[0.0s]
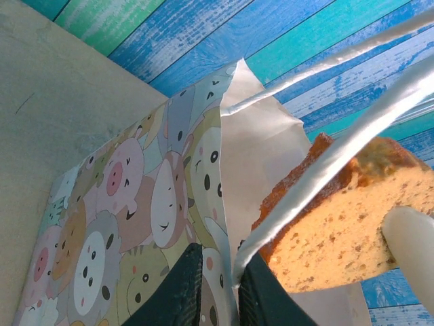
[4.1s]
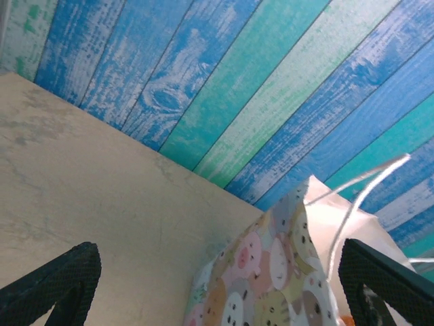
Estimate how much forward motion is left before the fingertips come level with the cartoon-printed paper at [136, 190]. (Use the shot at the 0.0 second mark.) 7.8 cm
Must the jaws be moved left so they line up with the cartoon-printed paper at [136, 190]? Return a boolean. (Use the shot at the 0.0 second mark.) true
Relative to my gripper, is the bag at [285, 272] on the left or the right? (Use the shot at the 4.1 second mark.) right
